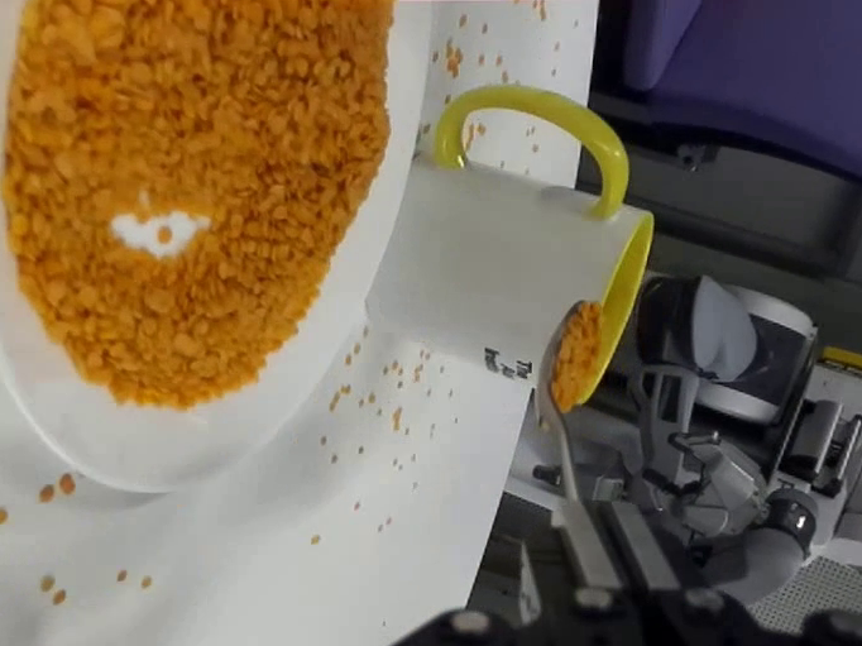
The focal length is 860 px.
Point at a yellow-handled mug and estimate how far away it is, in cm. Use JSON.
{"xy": [516, 249], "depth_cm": 32.3}
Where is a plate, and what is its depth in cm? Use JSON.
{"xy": [144, 449], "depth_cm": 22.6}
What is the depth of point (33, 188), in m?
0.165
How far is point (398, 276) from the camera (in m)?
0.342
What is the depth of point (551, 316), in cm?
32.1
